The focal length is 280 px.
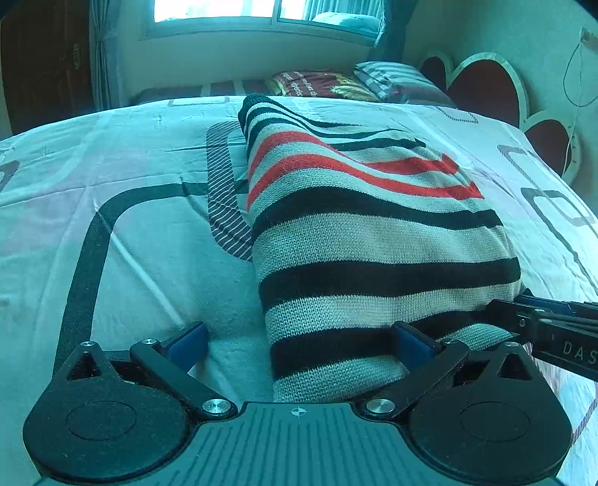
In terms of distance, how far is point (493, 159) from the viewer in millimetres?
402

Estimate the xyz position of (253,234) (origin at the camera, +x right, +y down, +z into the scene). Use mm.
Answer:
(-25, -14, 158)

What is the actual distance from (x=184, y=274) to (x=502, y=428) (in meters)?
0.17

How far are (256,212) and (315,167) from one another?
4.4 cm

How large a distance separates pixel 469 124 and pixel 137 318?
0.69m

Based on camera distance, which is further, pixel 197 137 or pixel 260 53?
pixel 260 53

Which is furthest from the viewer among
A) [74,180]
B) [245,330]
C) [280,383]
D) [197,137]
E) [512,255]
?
[197,137]

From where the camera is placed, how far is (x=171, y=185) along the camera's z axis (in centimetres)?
22.7

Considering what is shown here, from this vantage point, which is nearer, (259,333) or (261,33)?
(259,333)

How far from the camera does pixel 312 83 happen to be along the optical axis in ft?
3.86

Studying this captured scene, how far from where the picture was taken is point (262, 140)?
194 mm

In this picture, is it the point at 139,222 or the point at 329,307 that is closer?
the point at 329,307

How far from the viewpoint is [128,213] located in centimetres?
19.6

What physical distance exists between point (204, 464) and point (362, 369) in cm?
8.5

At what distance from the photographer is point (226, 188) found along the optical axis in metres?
0.23

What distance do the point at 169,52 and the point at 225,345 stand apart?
184.5 cm

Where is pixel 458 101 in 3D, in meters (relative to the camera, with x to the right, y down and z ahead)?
(1.021, -0.998, 1.353)

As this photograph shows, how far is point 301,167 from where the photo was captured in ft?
0.53

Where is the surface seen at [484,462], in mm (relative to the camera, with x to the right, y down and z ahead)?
(38, 41, 35)

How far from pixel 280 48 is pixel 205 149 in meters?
1.66

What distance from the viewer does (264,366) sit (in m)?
0.13

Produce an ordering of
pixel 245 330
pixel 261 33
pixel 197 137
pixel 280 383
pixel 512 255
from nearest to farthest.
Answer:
pixel 280 383, pixel 245 330, pixel 512 255, pixel 197 137, pixel 261 33

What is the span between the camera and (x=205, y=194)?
0.739 ft
